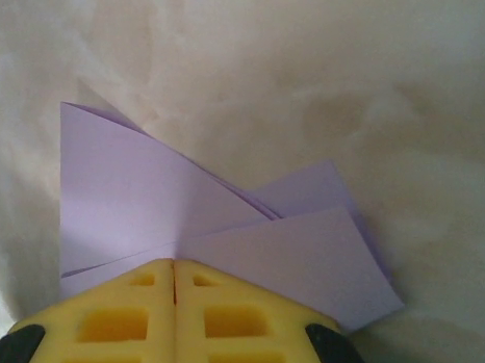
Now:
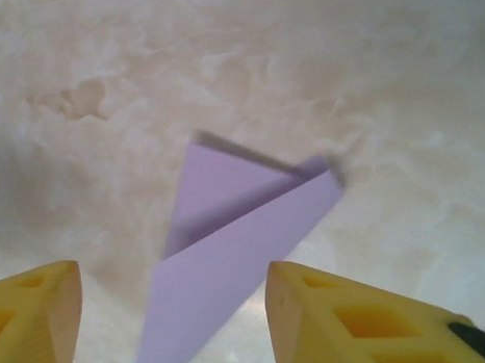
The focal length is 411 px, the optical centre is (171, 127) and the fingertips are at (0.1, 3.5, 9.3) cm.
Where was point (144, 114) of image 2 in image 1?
[14, 84]
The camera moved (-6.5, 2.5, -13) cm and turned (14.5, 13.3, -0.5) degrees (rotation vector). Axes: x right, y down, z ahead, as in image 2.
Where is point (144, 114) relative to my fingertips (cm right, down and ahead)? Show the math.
Same point in image 1: (14, 84)
Lens distortion: small
Corrected for the turn = (14, 84) rotated by (-14.5, -13.3, 0.5) degrees = (-110, 188)
Shift in x = -110 - 144 = -254 px
Pixels from centre = -110 - 171 = -281 px
Depth = (focal length * move right - pixels from centre * move ahead) / shift = (411 * (-6.5) - (-281) * (-13)) / (-254) = (-2671.5 - 3653) / (-254) = -6324.5 / (-254) = 24.9 cm
Right of the camera = (x - centre x) * depth / focal length = (144 - 171) * 24.9 / 411 = -1.6 cm
Down from the camera = (y - centre y) * depth / focal length = (114 - 127) * 24.9 / 411 = -0.8 cm
From the fingertips = (right, down, depth) - fingertips = (-1.6, -0.8, 24.9) - (0.1, 3.5, 9.3) = (-1.7, -4.3, 15.6) cm
Between the fingers? no
